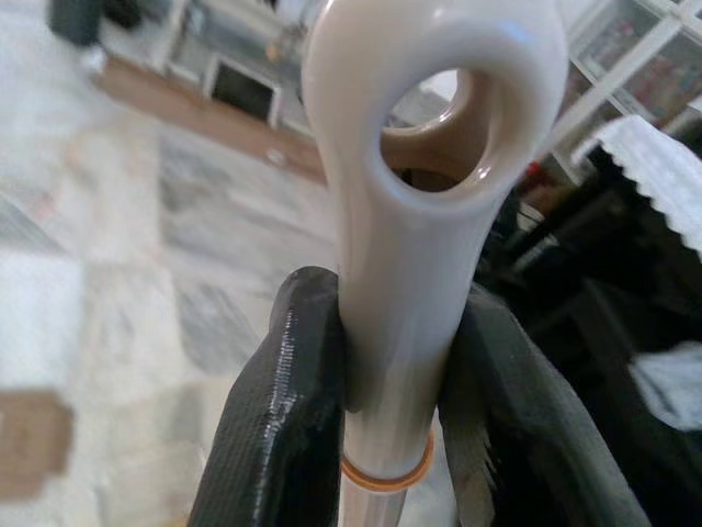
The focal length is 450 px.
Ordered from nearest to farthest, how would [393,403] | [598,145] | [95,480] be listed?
[393,403], [95,480], [598,145]

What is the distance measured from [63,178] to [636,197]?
1.352 meters

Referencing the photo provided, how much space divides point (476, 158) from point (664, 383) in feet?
3.330

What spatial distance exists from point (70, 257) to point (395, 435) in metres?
0.969

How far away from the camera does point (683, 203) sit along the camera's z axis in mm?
1015

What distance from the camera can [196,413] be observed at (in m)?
0.826

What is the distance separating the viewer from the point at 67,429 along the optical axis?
2.303ft

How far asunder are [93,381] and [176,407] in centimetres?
14.6

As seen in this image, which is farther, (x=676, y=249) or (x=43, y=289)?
(x=676, y=249)

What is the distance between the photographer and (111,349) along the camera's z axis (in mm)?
814

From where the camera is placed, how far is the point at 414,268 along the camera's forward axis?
2.47 inches

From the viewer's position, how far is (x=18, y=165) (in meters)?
0.928

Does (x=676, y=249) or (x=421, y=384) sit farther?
(x=676, y=249)

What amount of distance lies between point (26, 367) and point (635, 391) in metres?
1.154

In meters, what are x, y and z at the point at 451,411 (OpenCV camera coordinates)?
(0.016, 0.026, 0.076)

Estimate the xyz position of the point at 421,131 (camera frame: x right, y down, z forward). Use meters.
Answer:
(0.010, -0.020, 0.068)

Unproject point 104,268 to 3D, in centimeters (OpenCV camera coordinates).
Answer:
(-50.7, 1.5, 89.6)

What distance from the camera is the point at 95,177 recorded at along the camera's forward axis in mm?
1016

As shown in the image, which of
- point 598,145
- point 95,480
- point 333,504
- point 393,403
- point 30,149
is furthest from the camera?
point 598,145

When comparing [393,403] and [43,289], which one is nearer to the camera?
[393,403]

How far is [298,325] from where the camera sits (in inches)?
2.79

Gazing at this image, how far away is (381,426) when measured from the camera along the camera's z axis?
0.088 m
